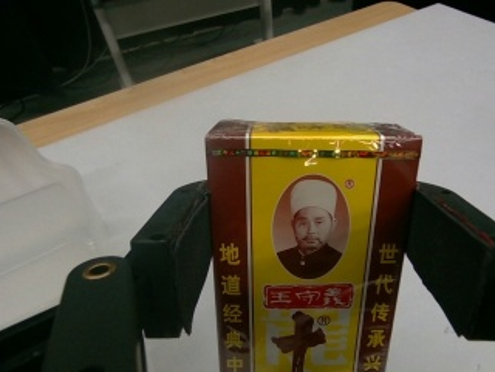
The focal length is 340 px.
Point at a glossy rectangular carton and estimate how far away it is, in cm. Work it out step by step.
Location: (311, 182)
Opposite edges: (214, 246), (404, 246)
Size in the image = 404 - 214 = 190 px
Actual size ≈ 5.4 cm
Depth = focal length * actual size / size in the image = 340 * 5.4 / 190 = 9.7 cm
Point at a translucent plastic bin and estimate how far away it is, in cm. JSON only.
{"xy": [25, 220], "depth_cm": 19.6}
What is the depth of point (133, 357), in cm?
4.7
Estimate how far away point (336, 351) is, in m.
0.105
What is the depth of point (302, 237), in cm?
9.3
